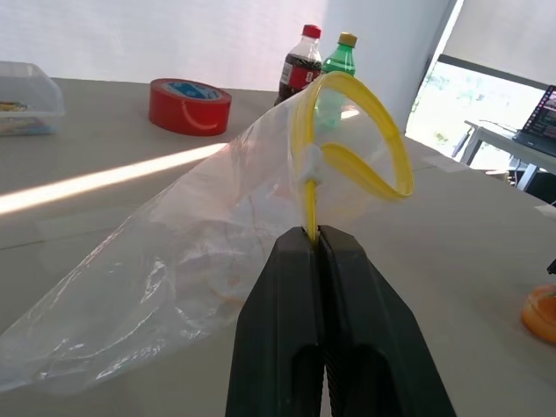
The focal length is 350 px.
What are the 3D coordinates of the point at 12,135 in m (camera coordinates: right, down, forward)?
(-0.282, -0.078, 0.366)

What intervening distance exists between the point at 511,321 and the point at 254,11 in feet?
2.918

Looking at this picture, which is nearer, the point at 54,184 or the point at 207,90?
the point at 54,184

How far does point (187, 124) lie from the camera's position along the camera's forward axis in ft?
1.539

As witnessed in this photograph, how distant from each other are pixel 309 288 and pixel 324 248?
0.052 feet

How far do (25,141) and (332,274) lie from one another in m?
0.407

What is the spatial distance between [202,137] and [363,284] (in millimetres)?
446

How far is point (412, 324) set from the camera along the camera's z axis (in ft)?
0.209

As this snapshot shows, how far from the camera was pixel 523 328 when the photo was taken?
0.870 feet

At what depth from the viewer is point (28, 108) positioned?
39.7 cm

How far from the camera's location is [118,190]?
314 millimetres

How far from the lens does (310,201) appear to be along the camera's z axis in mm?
94

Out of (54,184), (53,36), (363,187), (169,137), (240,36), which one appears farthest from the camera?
(240,36)

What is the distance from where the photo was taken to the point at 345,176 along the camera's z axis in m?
0.125

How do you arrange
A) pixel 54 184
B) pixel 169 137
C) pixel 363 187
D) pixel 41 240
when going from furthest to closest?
pixel 169 137, pixel 54 184, pixel 41 240, pixel 363 187

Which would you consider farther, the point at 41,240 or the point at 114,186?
the point at 114,186

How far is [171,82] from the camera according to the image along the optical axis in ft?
1.685

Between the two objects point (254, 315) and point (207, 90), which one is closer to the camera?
point (254, 315)

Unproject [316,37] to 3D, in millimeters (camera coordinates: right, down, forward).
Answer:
(60, -264, 532)

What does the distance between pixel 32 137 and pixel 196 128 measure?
18.7 cm

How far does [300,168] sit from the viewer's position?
0.324 ft

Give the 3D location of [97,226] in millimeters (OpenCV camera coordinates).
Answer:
(-137, 14, 261)

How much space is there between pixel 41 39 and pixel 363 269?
82.3 centimetres
